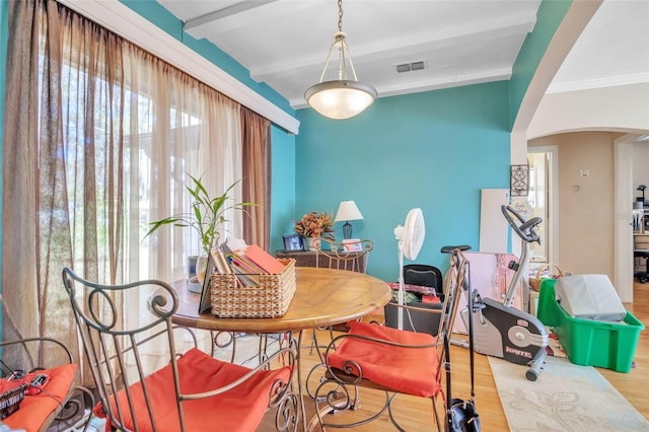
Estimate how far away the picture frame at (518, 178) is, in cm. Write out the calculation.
Opposite edges: (519, 164), (519, 196)
Actual size ≈ 35.1 cm
Size in pixels = 196 − 164 = 32 px
Focal length ≈ 290 px
Depth = focal length × actual size ÷ size in pixels = 290 × 35.1 ÷ 32 = 318.1 cm
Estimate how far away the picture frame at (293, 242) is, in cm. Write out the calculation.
Opposite edges: (283, 242), (304, 242)
Actual size ≈ 25.0 cm
Size in pixels = 304 − 283 = 21 px
Depth = focal length × actual size ÷ size in pixels = 290 × 25.0 ÷ 21 = 345.2 cm
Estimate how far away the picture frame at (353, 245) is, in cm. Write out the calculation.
Opposite edges: (342, 245), (362, 246)
Actual size ≈ 22.5 cm
Size in pixels = √((362 − 342)² + (246 − 245)²) = 20 px
Depth = focal length × actual size ÷ size in pixels = 290 × 22.5 ÷ 20 = 326.2 cm
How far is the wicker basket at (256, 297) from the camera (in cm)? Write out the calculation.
Opposite edges: (210, 288), (296, 288)
Actual size ≈ 27.9 cm
Size in pixels = 296 − 210 = 86 px
Depth = focal length × actual size ÷ size in pixels = 290 × 27.9 ÷ 86 = 94.1 cm
